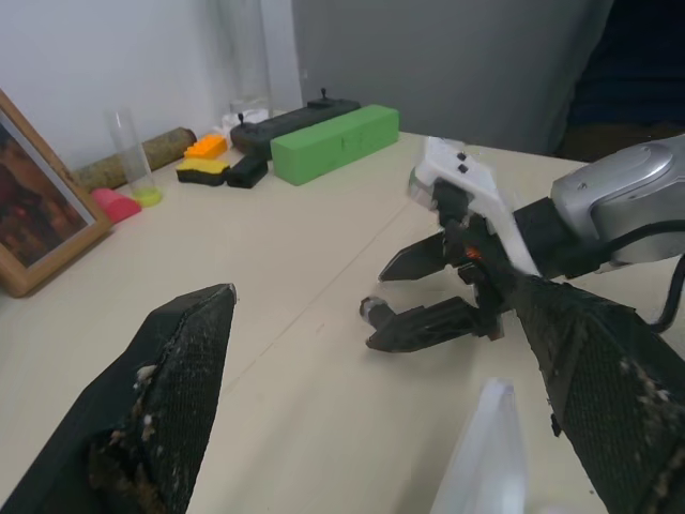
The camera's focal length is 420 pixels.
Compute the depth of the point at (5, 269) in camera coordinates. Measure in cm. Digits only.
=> 37.0
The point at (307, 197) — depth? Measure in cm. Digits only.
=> 51.0
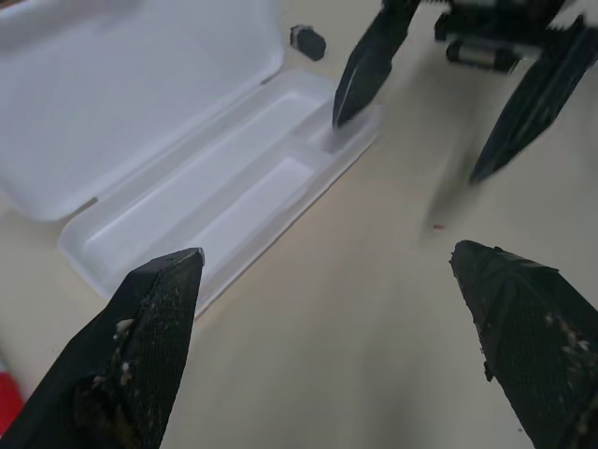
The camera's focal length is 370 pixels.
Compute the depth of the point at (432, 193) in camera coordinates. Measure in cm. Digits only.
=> 21.2
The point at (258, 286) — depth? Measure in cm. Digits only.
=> 18.6
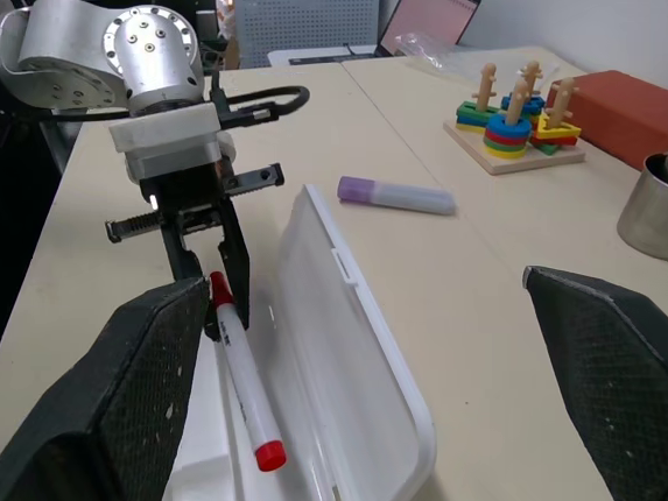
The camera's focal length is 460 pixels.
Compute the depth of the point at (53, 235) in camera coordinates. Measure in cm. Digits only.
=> 40.2
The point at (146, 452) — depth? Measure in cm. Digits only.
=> 6.8
